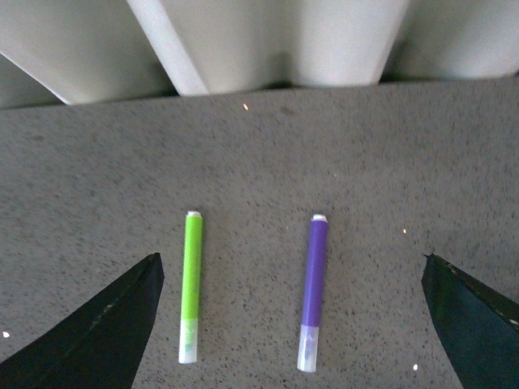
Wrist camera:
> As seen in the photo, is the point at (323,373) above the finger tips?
no
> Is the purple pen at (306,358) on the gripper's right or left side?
right
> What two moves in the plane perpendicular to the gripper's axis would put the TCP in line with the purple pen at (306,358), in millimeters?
right: 30; down: 173
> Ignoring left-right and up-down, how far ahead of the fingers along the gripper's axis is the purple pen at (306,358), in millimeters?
84
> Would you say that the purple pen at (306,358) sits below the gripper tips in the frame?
yes
